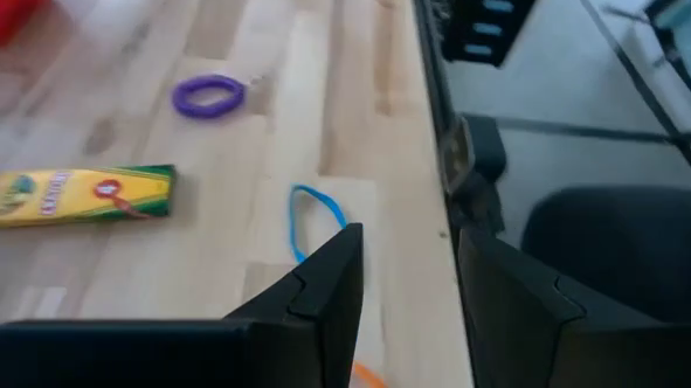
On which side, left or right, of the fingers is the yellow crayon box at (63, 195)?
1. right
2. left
2

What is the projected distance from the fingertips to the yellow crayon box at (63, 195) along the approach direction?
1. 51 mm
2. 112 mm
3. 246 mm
2

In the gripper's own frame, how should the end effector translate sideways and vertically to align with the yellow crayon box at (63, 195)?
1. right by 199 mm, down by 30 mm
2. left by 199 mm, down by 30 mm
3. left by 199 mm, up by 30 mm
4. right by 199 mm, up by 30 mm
2

